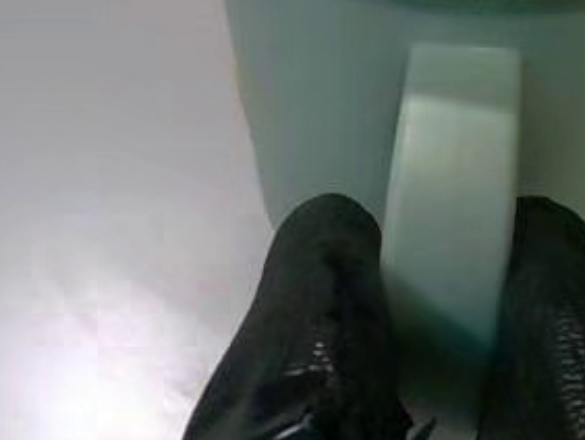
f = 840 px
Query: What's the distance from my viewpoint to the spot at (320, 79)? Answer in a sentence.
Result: The depth is 100mm.
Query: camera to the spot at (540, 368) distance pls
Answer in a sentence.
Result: It's roughly 66mm from the lens.
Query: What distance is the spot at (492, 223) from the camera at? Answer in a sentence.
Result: The depth is 76mm.
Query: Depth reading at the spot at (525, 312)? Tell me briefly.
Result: Maybe 70mm.
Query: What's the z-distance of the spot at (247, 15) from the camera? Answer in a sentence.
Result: It's about 105mm away.
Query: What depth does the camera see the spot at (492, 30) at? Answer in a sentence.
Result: I'd say 82mm.
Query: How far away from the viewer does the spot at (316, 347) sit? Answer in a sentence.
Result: It's about 66mm away.
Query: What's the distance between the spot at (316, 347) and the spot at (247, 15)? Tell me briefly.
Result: Close to 53mm.
